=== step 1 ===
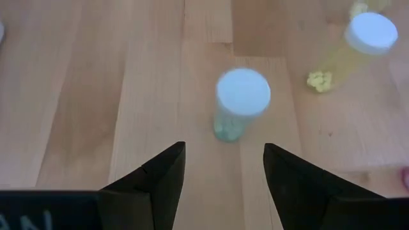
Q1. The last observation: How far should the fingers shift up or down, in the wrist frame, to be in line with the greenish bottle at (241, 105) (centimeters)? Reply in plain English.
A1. Around 2.7cm up, I think.

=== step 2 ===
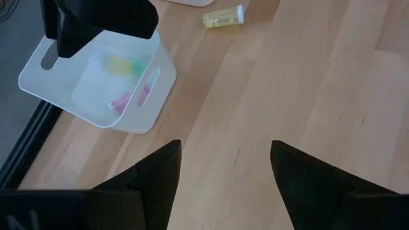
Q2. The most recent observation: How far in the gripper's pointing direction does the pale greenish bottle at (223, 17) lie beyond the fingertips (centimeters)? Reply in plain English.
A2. That'd be 26.4cm.

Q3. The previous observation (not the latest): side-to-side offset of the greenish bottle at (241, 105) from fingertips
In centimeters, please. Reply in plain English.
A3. 0.6cm right, approximately.

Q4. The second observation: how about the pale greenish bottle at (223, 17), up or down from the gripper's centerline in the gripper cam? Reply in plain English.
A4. Camera frame says up.

